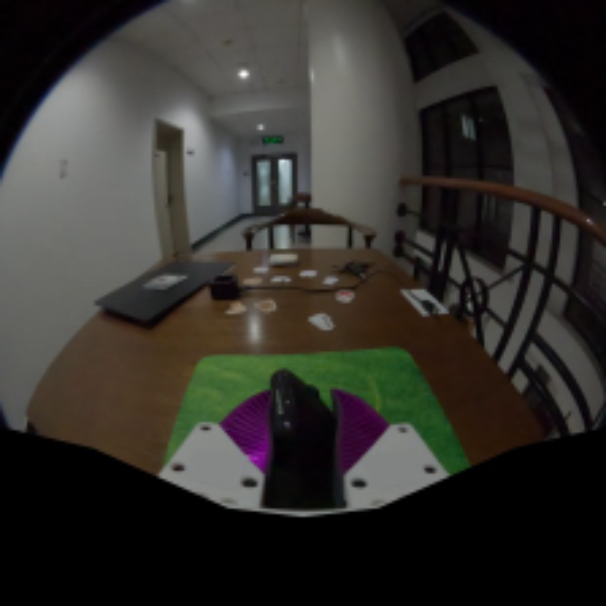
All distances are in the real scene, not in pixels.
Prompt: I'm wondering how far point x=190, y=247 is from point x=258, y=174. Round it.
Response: Around 369 cm.

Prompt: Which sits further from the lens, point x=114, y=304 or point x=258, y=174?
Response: Point x=258, y=174.

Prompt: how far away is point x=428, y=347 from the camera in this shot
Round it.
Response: Around 28 cm.

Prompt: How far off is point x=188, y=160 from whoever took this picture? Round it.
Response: Around 292 cm.

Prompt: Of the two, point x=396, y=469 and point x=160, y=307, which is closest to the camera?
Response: Point x=396, y=469.

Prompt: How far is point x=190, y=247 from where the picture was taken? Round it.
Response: Around 344 cm.

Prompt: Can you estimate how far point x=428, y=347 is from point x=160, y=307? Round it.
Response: Around 43 cm.

